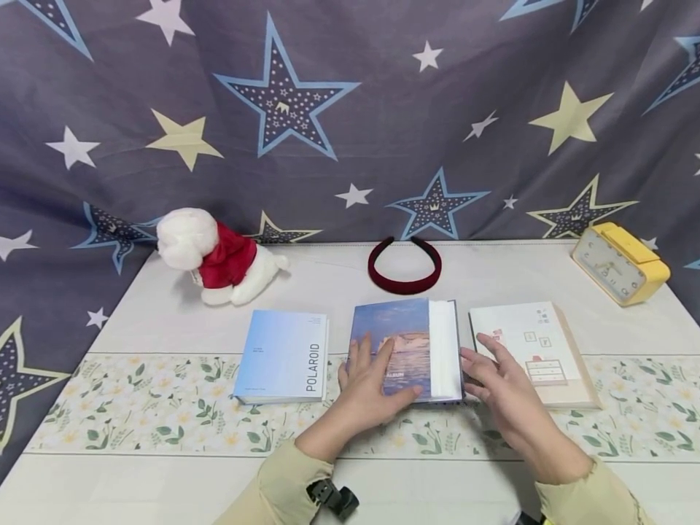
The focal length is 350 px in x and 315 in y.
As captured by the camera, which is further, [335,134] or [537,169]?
[537,169]

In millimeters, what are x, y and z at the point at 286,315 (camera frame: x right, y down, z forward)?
(-102, 95, 579)

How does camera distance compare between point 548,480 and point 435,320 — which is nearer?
point 548,480

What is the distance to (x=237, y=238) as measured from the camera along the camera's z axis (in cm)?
61.3

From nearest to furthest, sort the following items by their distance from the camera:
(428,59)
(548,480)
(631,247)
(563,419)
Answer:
(548,480)
(428,59)
(563,419)
(631,247)

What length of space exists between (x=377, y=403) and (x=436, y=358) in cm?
11.8

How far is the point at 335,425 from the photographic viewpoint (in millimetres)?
391

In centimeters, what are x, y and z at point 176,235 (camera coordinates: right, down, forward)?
(-26.0, -4.4, 55.2)

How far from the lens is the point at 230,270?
24.07 inches

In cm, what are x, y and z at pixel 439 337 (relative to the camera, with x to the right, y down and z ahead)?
(13.0, 12.1, 50.1)

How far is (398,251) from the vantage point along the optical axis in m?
0.706

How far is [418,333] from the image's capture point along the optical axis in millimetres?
519

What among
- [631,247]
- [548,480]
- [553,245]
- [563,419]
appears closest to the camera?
[548,480]

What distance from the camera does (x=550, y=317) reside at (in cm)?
53.2

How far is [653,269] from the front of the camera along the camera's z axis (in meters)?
0.506

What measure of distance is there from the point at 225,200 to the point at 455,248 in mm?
448

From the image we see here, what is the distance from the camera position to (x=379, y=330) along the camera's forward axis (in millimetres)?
550

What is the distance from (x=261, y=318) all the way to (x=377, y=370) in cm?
22.2

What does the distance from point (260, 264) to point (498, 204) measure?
1.492ft

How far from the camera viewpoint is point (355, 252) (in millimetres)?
729

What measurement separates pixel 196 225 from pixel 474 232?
1.678 feet

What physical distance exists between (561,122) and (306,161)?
1.316ft

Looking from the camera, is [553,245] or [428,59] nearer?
[428,59]
